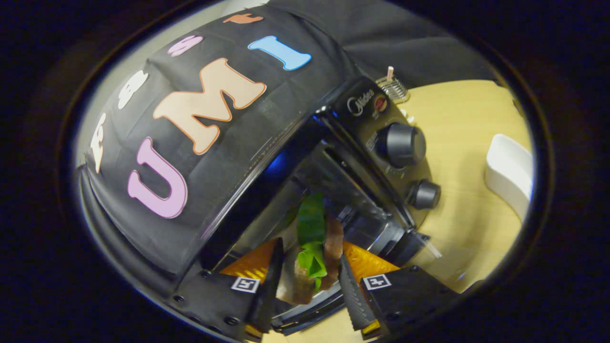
- Measure how much further back the surface at 176,180 is relative to the surface at 249,266. (Unit: cm) Tell me briefly.
- by 32.5 centimetres
- How far back from the surface at 412,263 is the surface at 249,67 along the optical axis? (Unit: cm) Answer in a sentence.
- It's 29.7 centimetres farther away.
- How far is the surface at 418,94 from where the picture was taken? (Unit: cm) Answer in a sentence.
- The camera is 36.8 centimetres from the surface at 418,94.
- For the log: distance between the surface at 297,99 and the surface at 176,180? (Unit: cm) Answer in a sentence.
- It comes to 55.9 centimetres.
- Tell me how far into the scene the surface at 320,63 sits, measured from the camera. (Unit: cm) Answer in a sentence.
- The depth is 51.1 centimetres.
- Please report the distance between the lens and the surface at 297,99. (Unit: cm) Answer in a sentence.
- Its depth is about 51.2 centimetres.
